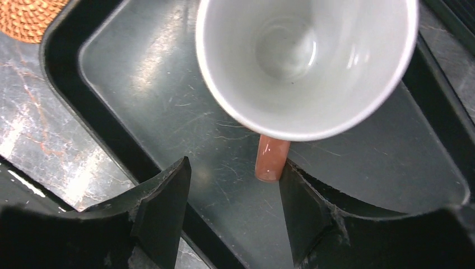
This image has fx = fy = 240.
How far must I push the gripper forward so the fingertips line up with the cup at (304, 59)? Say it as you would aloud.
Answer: Sixty-two millimetres.
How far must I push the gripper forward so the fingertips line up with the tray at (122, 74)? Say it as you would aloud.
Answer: Ninety-four millimetres.
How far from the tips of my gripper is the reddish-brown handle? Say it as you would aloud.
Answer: Twenty-seven millimetres.
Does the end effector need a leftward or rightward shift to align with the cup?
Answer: Right.
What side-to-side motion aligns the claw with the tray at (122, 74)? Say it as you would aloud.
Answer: Left ninety-eight millimetres.
